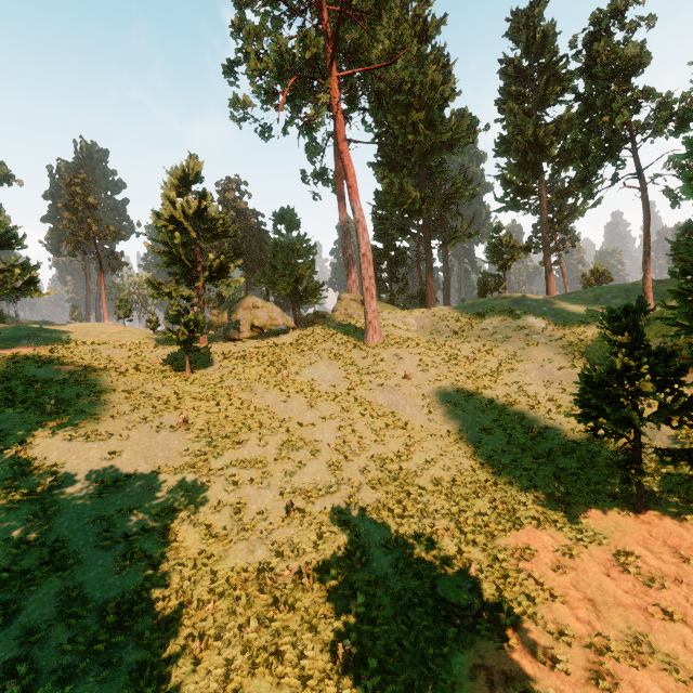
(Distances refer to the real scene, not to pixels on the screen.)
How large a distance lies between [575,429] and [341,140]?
89.1ft

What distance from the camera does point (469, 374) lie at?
26.1 metres

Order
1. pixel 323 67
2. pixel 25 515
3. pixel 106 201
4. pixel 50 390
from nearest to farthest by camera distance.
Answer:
pixel 25 515 → pixel 50 390 → pixel 323 67 → pixel 106 201

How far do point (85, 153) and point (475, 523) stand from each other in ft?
320

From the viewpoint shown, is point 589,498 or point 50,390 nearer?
point 589,498

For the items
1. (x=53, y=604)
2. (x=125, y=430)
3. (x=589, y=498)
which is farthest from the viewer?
(x=125, y=430)

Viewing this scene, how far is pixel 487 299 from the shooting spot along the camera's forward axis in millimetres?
42438

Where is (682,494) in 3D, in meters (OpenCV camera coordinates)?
(14.16, 6.23, 14.59)

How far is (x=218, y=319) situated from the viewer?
44.0m

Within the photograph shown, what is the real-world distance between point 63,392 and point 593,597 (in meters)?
26.0

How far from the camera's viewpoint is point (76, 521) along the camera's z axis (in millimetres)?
12555

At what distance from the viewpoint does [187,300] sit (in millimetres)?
25094

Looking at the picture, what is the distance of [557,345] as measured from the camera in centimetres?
2827

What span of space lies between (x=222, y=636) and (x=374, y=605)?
4.68 meters

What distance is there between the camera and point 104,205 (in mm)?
76000

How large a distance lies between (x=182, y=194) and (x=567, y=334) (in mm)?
35899

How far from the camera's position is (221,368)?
2606 cm

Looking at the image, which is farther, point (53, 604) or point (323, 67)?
point (323, 67)

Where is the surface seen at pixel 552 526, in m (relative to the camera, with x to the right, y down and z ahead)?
(8.62, 7.54, 14.48)

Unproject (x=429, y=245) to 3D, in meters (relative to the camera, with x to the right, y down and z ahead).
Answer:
(12.16, -14.87, 50.88)

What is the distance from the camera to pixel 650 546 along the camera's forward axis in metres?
12.8

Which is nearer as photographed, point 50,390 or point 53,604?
point 53,604

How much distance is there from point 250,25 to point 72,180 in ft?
156
